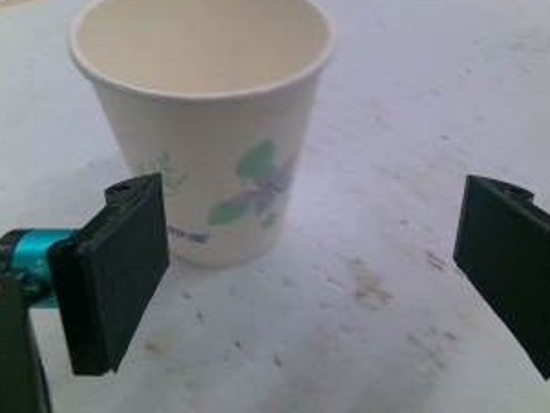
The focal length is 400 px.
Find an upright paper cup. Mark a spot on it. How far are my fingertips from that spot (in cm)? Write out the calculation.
Where the fingertips would meet: pixel (309, 219), depth ≈ 11.4 cm
Upright paper cup: pixel (203, 112), depth ≈ 8.8 cm
Forward = object depth − fingertip depth = 8.8 − 11.4 = -2.6 cm
Right of the fingertips ≈ -2.6 cm
Down from the fingertips ≈ -2.5 cm
Distance = √(forward² + right² + down²) = √((-2.6)² + (-2.6)² + (-2.5)²) = 4.4 cm
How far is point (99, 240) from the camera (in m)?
0.07
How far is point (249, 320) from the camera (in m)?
0.14
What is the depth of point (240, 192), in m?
0.12
